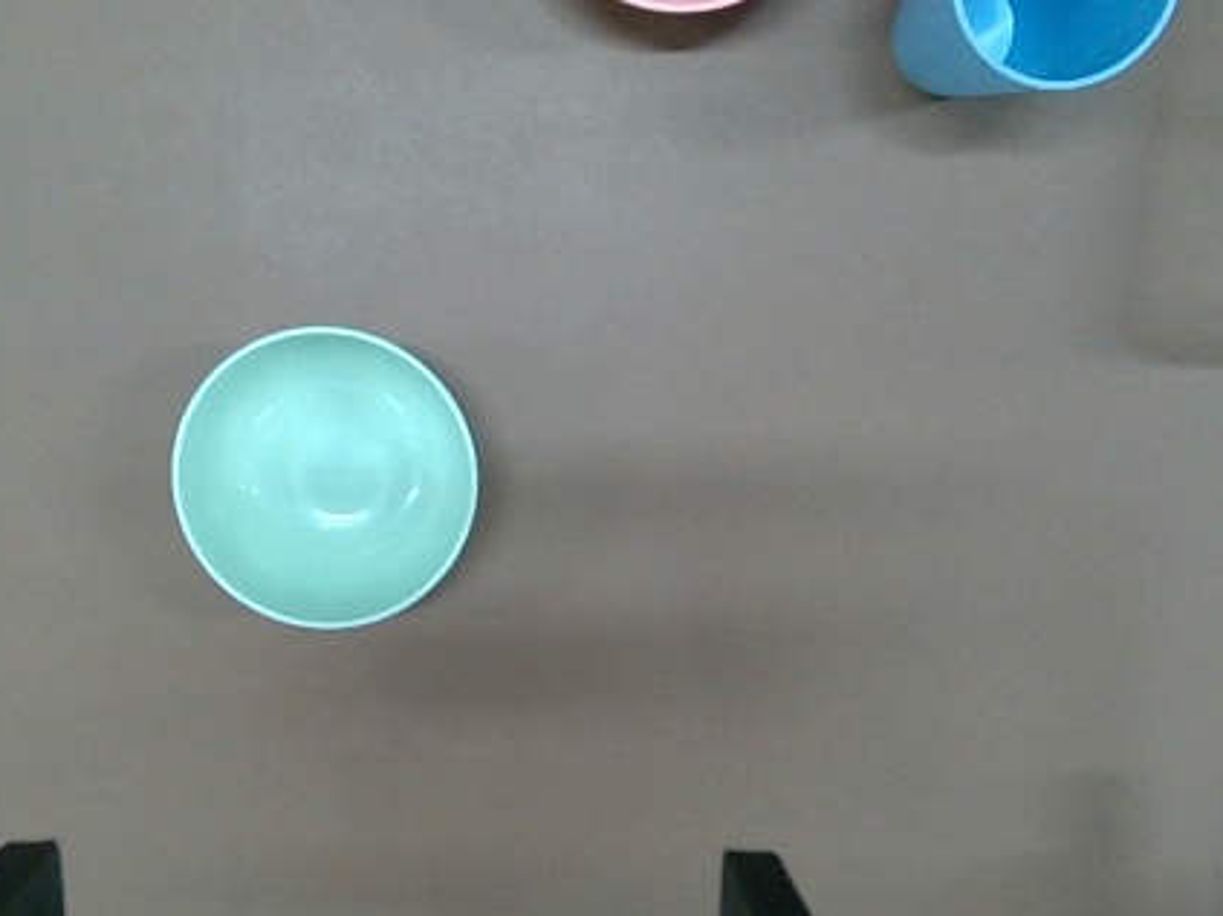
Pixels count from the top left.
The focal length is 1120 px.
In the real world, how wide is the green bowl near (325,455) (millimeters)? That'd be about 136mm.
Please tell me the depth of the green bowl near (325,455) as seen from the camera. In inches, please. Depth: 21.1in.
